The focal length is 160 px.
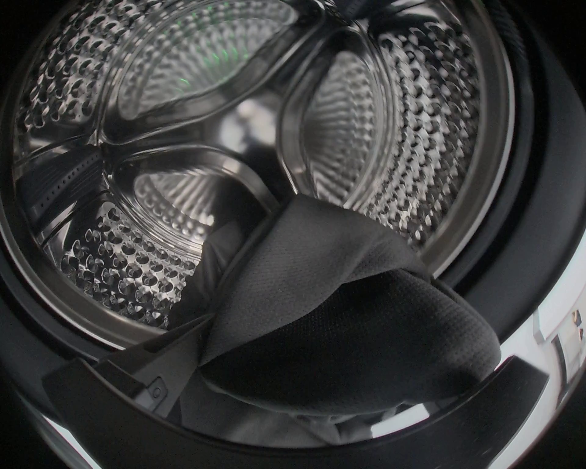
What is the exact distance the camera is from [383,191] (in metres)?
0.263

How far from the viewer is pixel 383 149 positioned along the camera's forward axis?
0.792 ft

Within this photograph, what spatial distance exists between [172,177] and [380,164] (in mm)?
354

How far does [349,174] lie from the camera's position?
0.934 ft

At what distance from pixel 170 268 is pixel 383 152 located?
0.420 metres

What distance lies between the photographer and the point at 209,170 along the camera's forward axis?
0.668 feet

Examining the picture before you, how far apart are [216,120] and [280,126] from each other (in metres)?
0.085

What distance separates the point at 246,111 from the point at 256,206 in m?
0.133

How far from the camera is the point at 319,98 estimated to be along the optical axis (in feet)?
0.604

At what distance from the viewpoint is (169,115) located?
14.4cm

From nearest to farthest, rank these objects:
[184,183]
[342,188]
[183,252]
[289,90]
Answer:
[289,90]
[184,183]
[183,252]
[342,188]

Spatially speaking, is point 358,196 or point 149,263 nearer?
point 149,263

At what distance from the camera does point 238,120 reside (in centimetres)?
17.2

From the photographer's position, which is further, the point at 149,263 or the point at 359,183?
the point at 359,183

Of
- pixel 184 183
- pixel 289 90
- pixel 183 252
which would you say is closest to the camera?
pixel 289 90

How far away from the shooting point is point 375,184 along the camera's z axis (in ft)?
0.909

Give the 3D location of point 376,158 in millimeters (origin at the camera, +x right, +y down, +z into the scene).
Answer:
(155, -140, 257)

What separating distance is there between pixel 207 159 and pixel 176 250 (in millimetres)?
169

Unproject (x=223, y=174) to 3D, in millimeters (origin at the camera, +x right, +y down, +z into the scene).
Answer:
(-99, -85, 207)

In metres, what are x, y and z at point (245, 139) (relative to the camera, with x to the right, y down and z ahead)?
(-0.064, -0.128, 0.190)

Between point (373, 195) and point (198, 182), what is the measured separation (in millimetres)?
310

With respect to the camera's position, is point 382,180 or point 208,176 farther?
point 382,180

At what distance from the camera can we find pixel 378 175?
0.266 metres
